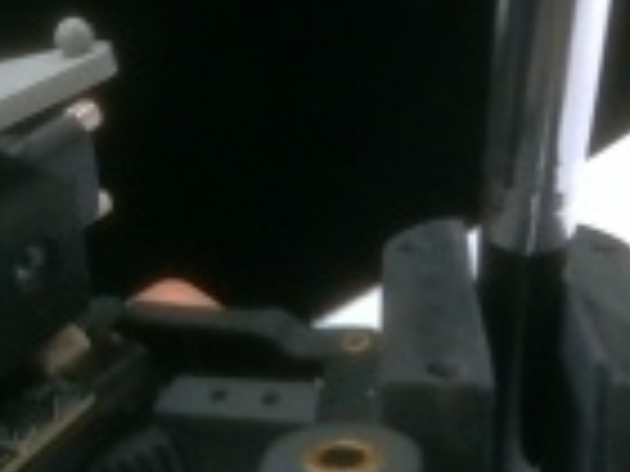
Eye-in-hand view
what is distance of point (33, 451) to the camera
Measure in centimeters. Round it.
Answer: Around 16 centimeters
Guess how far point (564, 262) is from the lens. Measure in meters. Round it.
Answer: Around 0.09 meters
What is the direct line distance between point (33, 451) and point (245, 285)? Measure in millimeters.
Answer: Around 869 millimeters
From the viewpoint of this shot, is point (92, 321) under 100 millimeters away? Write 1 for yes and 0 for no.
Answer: 0
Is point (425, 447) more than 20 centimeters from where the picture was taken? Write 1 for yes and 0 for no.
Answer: 0
